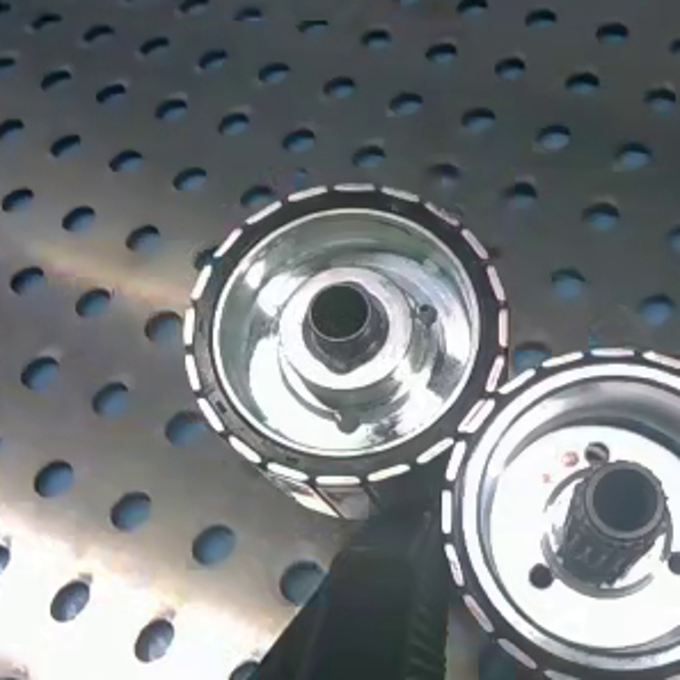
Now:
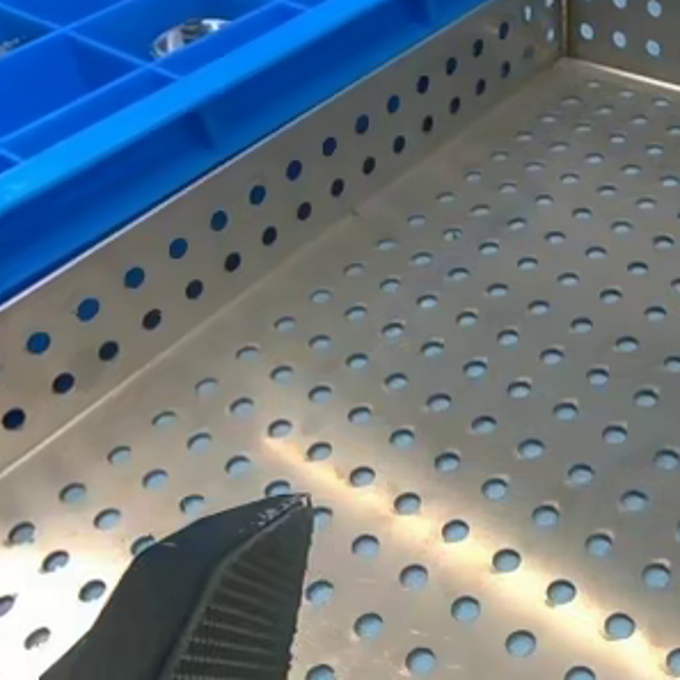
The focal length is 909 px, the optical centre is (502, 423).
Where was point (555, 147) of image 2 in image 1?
out of view
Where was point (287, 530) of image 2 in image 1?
on the gripper
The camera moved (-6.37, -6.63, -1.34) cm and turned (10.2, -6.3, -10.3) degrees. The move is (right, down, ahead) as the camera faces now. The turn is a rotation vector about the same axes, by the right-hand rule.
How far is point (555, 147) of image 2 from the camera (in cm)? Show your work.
Same point in image 1: out of view, so can't triangulate
Depth ≈ 35.1 cm
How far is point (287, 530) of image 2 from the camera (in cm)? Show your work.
Same point in image 1: it moves with the camera, so can't triangulate
Depth ≈ 9.0 cm
